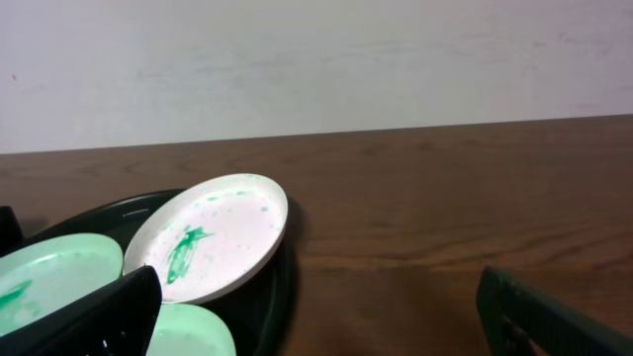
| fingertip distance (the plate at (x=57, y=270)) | 38.8 centimetres |
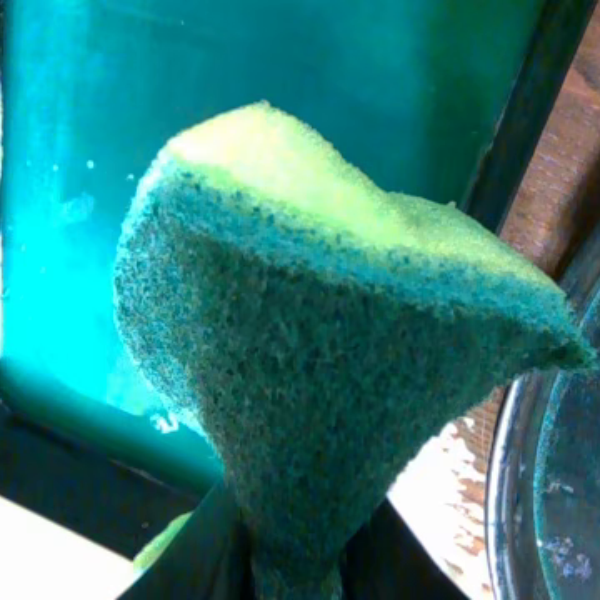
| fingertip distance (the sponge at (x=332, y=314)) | 4.6 centimetres |
